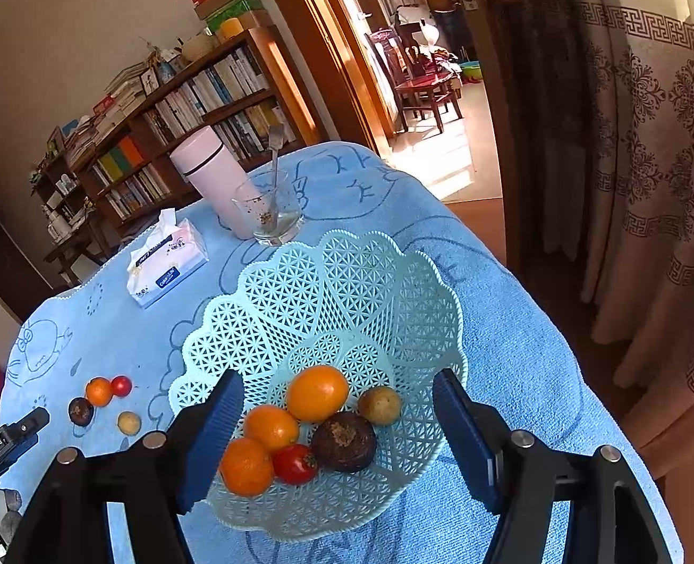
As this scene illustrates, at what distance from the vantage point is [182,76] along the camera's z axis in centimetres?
106.0

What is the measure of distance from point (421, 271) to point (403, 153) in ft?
7.63

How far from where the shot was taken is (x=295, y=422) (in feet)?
0.66

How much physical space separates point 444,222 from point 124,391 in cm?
39.0

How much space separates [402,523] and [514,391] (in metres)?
0.10

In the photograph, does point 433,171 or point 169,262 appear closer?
point 169,262

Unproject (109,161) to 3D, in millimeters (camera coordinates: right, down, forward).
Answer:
(-1469, -770, 1544)

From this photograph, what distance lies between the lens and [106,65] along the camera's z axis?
1.08 meters

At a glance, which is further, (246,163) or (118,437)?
(246,163)

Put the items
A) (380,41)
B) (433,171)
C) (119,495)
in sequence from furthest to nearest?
(380,41) > (433,171) > (119,495)

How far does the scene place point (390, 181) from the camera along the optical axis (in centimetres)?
37.8

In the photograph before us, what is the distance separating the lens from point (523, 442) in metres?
0.07

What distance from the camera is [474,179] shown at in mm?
1752

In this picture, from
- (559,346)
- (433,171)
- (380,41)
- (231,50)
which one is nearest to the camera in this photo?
(559,346)

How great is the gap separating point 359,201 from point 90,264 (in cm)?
335.4

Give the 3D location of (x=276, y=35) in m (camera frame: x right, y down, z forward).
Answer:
(-0.275, -1.002, 1.024)

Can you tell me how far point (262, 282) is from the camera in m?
0.27

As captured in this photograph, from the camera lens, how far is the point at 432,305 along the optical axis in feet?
0.65

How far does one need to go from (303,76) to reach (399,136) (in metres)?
1.52

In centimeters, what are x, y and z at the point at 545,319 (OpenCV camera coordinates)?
(12.8, 2.3, 18.1)

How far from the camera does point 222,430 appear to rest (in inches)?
3.57

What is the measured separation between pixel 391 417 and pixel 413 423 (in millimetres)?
14

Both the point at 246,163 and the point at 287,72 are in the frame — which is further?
the point at 246,163
